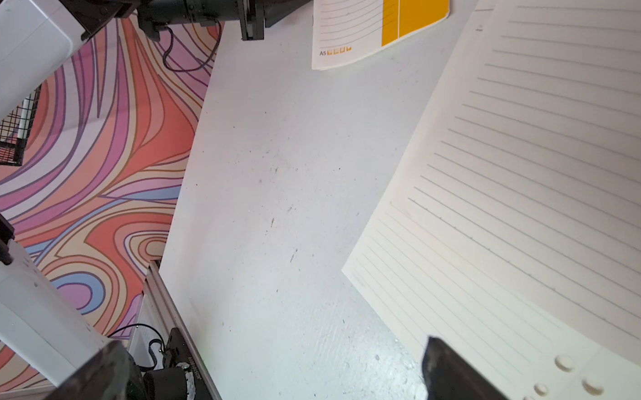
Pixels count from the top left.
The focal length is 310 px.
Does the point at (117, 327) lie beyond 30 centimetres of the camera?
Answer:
Yep
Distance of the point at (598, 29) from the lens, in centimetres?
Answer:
Approx. 19.8 centimetres
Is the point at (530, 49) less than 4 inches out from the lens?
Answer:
Nope
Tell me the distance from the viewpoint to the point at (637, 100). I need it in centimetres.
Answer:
Approx. 18.4 centimetres
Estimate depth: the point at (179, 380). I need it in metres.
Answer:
Approx. 0.436 metres
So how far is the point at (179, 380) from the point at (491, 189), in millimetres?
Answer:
Approx. 462 millimetres
